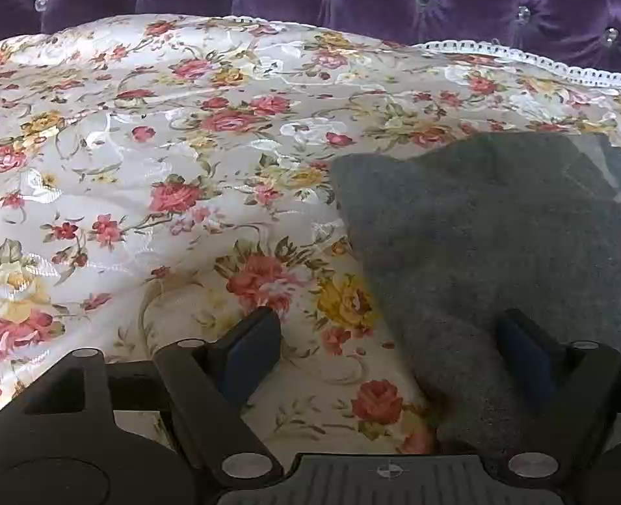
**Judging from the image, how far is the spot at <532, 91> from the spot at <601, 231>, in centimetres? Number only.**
18.1

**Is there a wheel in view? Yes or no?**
No.

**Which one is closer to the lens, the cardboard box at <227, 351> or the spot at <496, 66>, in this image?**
Can't see any cardboard box.

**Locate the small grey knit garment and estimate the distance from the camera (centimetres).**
<590, 246>, 15.5cm

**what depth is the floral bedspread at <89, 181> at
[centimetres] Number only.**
19.1

